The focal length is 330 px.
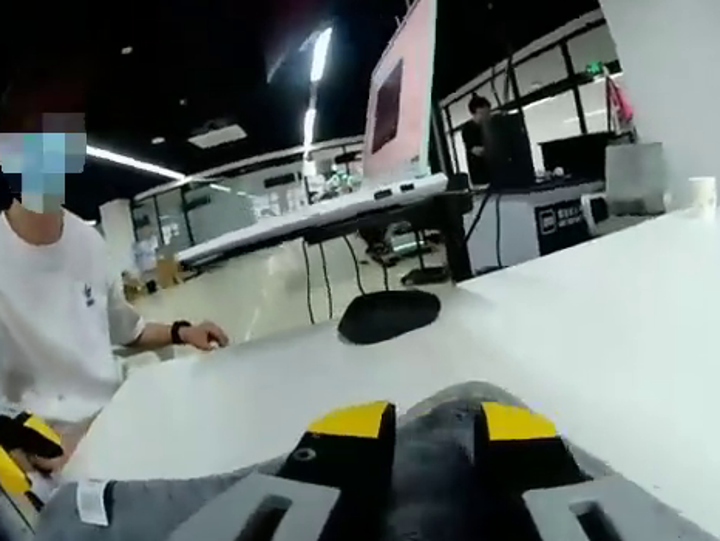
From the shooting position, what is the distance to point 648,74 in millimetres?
1263

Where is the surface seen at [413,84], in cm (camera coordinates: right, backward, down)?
(5.2, -31.8, -20.7)

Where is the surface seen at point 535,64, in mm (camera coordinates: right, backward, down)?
(2062, -3022, -2585)

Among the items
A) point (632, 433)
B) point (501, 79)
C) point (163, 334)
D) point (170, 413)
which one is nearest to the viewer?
point (632, 433)

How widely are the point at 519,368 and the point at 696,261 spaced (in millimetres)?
301

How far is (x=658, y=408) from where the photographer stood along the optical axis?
10.6 cm

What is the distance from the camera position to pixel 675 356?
0.132 metres

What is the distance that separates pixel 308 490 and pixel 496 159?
8.851 ft

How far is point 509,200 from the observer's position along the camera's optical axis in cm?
190.8

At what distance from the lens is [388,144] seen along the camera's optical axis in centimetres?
41.2

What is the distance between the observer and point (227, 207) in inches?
188.28

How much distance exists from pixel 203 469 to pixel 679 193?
254.5 cm

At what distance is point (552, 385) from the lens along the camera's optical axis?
0.166 meters

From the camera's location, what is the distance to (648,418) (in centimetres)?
10.6

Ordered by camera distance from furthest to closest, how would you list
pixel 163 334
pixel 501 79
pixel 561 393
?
pixel 501 79 > pixel 163 334 > pixel 561 393

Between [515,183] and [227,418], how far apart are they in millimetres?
2580

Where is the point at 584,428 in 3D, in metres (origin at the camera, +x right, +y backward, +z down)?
(0.109, -0.123, 0.084)

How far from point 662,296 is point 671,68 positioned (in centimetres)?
234.7

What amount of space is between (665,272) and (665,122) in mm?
2183

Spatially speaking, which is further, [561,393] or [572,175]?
[572,175]

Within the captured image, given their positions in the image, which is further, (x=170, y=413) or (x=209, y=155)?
(x=209, y=155)

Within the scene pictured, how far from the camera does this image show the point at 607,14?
52.15 inches

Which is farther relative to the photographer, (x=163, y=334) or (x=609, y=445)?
(x=163, y=334)
